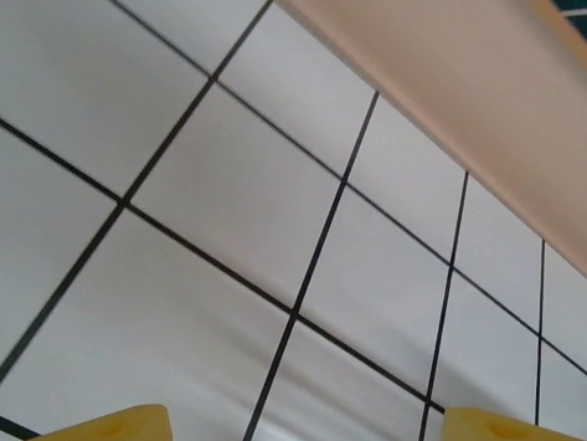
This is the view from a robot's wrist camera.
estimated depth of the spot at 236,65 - 300mm.
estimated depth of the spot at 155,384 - 199mm.
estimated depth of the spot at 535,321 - 369mm.
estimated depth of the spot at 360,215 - 307mm.
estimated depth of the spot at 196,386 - 208mm.
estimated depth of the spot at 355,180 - 318mm.
